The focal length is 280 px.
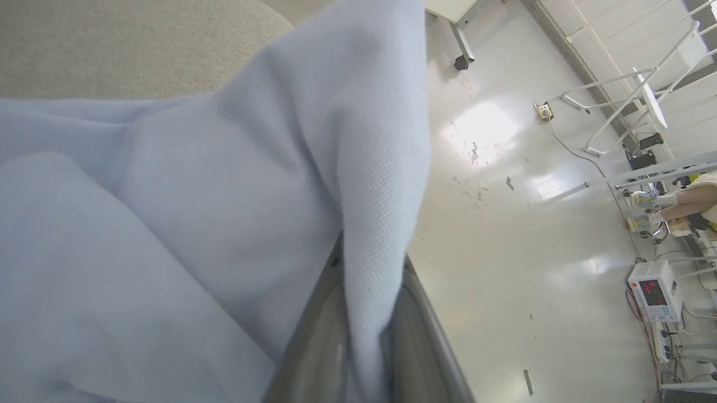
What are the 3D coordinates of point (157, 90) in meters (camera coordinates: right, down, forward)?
(-0.134, -0.072, 0.178)

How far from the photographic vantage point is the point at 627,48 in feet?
7.759

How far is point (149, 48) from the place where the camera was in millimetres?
186

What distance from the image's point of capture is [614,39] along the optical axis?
2374mm

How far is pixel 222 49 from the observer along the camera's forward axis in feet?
0.734

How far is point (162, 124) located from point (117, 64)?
0.096m

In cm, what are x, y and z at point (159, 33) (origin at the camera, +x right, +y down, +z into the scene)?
(-14.6, -12.1, 19.5)

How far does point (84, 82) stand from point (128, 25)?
6.0cm

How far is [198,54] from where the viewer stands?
8.19 inches

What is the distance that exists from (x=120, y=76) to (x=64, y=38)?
3.8 cm

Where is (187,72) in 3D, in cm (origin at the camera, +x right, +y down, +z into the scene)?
(-12.5, -9.2, 19.6)

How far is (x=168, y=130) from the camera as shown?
121 mm

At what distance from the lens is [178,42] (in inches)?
7.95

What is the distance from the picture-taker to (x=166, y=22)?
0.663 ft

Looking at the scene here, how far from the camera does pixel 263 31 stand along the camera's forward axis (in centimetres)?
27.0
